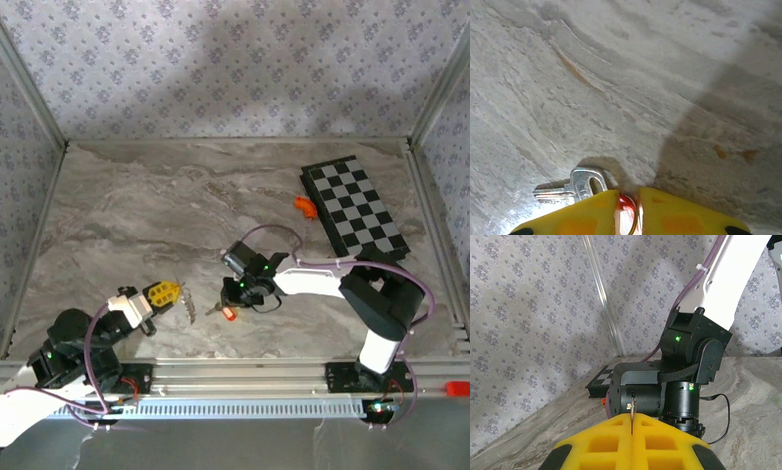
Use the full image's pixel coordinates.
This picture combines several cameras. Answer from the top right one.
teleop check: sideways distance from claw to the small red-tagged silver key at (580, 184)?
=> About 2cm to the left.
